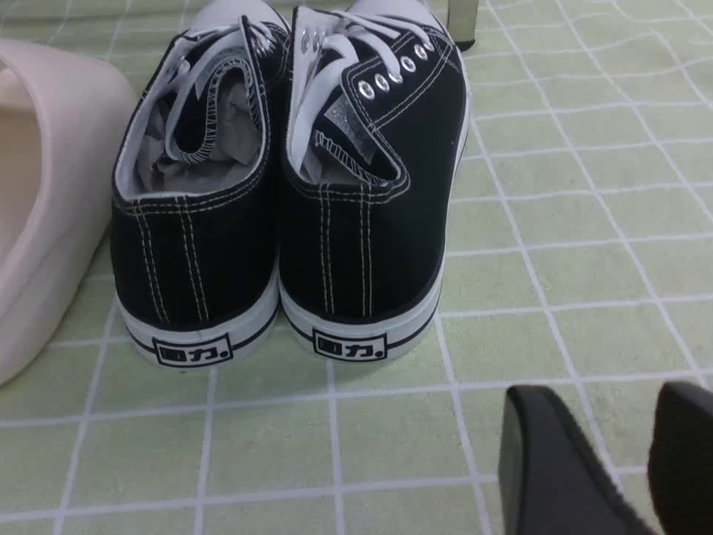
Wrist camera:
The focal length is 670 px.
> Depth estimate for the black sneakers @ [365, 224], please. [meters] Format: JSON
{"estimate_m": 0.242}
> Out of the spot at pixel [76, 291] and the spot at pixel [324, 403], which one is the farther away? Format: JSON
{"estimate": "spot at pixel [76, 291]"}
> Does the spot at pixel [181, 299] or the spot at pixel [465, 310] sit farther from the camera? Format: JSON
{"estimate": "spot at pixel [465, 310]"}
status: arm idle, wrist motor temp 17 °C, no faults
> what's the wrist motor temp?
The wrist motor temp is 17 °C.
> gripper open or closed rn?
Open, fingers apart
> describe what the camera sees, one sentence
A pair of black sneakers with white laces and soles sits heels toward the camera on a light green surface with a white grid pattern, with part of a pale curved object at the left and dark gripper fingers at the lower right.
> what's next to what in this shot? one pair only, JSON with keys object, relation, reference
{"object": "black sneakers", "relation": "next to", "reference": "pale curved container-like object"}
